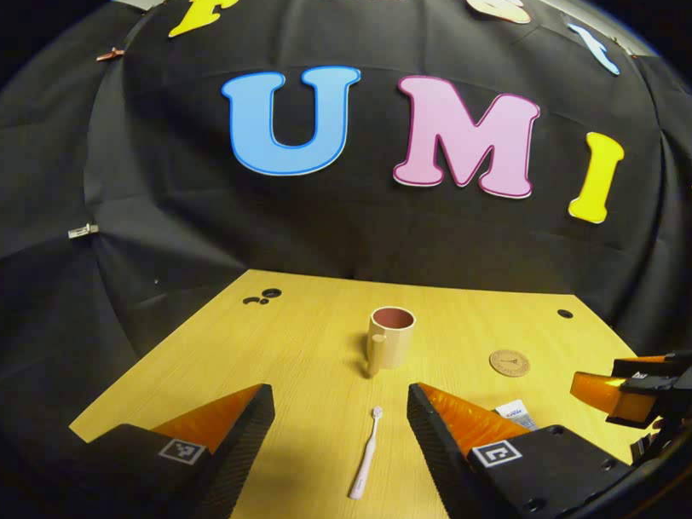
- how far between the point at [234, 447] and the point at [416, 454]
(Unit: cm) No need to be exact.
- Around 30 cm, point to point.
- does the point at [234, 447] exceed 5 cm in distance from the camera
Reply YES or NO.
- YES
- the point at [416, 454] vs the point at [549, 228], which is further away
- I think the point at [549, 228].
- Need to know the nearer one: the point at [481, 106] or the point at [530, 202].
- Closer: the point at [481, 106]
